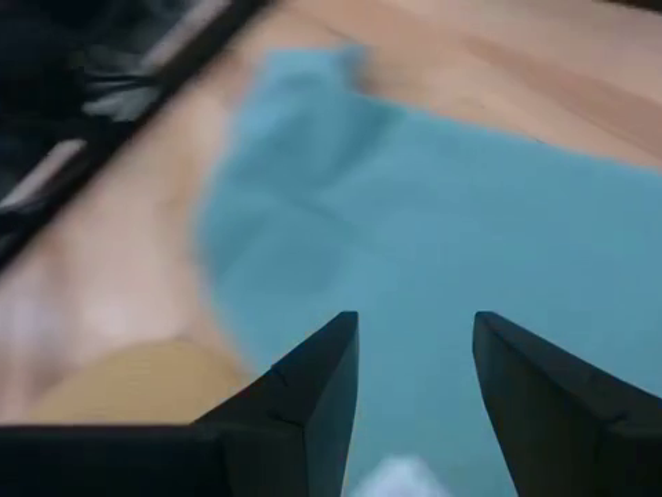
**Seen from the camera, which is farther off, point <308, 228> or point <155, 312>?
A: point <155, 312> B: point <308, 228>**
A: point <155, 312>

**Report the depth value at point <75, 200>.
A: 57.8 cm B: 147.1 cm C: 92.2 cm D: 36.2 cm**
A: 57.8 cm

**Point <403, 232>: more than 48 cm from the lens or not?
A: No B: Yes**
A: No

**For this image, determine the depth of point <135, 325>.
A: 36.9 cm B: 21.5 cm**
A: 36.9 cm

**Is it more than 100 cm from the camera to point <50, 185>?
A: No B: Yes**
A: No

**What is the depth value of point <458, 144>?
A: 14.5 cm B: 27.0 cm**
B: 27.0 cm

